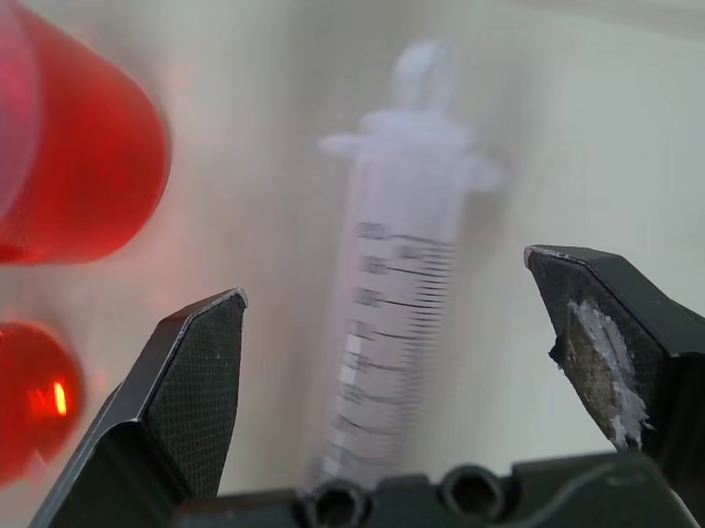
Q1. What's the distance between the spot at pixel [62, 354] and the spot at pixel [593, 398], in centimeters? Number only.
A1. 18.1

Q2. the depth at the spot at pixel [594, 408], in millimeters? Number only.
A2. 75

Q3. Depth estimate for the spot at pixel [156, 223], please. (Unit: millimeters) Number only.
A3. 167

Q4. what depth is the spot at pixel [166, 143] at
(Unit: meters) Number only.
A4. 0.168

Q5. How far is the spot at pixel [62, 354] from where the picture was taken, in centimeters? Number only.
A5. 17.0

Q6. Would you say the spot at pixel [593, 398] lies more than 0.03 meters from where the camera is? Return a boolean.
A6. True

